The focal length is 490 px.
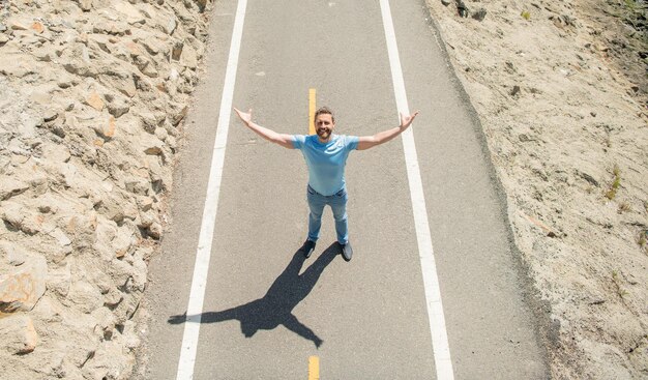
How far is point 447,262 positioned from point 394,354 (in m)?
1.51

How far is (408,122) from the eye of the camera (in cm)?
546

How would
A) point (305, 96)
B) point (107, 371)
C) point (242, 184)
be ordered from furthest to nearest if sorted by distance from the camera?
1. point (305, 96)
2. point (242, 184)
3. point (107, 371)

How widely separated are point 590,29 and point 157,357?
42.3ft

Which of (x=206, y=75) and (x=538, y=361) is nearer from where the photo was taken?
(x=538, y=361)

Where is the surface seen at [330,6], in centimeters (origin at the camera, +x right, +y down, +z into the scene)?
(15, -417, 1111)

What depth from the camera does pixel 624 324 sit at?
625 centimetres

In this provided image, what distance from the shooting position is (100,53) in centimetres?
732

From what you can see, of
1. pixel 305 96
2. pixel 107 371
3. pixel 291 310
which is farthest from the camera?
pixel 305 96

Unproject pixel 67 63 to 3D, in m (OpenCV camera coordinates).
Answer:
(-3.51, -1.73, 6.69)

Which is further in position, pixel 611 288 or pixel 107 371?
pixel 611 288

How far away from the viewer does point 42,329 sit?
16.0 feet

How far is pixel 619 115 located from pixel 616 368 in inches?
245

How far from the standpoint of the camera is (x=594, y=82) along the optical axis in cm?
1082

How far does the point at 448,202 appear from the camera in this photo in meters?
7.26

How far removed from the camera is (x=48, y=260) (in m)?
5.25

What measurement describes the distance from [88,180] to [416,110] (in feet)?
17.6

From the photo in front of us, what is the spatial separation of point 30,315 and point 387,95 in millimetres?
6467

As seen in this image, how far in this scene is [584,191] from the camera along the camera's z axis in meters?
8.10

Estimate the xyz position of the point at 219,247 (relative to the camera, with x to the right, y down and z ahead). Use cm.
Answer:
(-145, 81, 679)

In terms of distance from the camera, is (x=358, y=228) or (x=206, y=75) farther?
(x=206, y=75)

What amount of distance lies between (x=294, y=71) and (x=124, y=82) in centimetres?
328

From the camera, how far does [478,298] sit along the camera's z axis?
20.6ft
